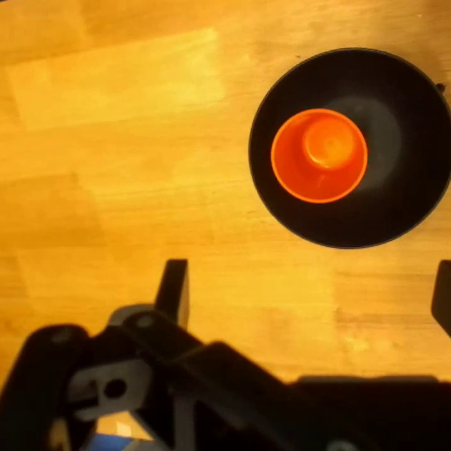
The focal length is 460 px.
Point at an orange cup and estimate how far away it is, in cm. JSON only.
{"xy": [319, 156], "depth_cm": 46.1}
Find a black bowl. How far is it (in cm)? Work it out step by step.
Location: (408, 182)
Edges: (352, 48), (352, 248)
Apparent size = 248 − 48 = 200 px
True size ≈ 17.3 cm
Distance from the camera = focal length × true size ÷ apparent size = 460 × 17.3 ÷ 200 = 39.8 cm
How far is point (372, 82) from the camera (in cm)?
41.3
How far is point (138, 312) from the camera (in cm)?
11.7
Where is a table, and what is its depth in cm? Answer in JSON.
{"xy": [95, 206], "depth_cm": 57.0}
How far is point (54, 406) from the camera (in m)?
0.09
